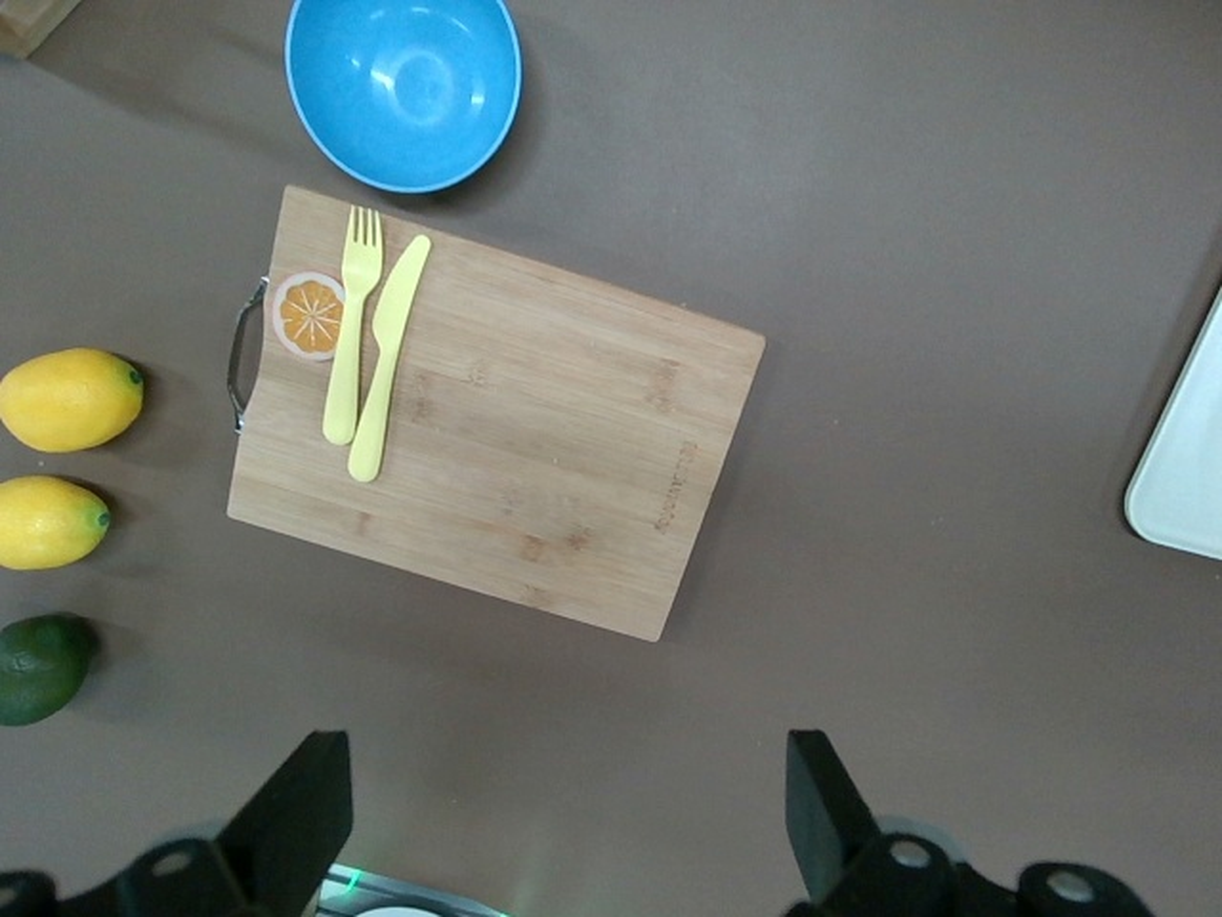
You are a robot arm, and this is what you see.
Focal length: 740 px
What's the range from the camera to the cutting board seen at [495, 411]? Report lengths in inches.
20.1
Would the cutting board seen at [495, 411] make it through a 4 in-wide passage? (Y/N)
N.
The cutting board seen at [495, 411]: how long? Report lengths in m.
0.350
